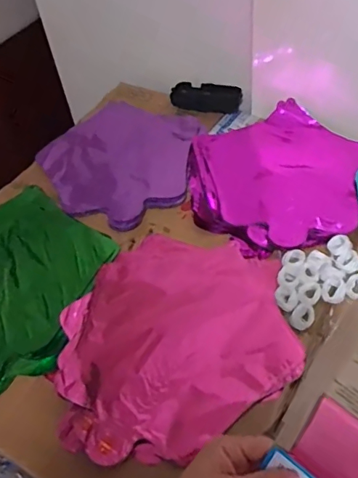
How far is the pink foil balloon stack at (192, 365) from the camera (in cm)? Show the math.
Edges: (57, 356), (304, 356)
Actual size: about 25.2 cm
Size in pixels = 304 - 57 = 247 px
Focal length: about 490 px
Distance = focal length * actual size / size in pixels = 490 * 25.2 / 247 = 50.0 cm
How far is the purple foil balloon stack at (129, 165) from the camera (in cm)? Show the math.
Edges: (34, 159), (188, 159)
Actual size: about 21.4 cm
Size in pixels = 188 - 34 = 154 px
Distance = focal length * actual size / size in pixels = 490 * 21.4 / 154 = 68.1 cm
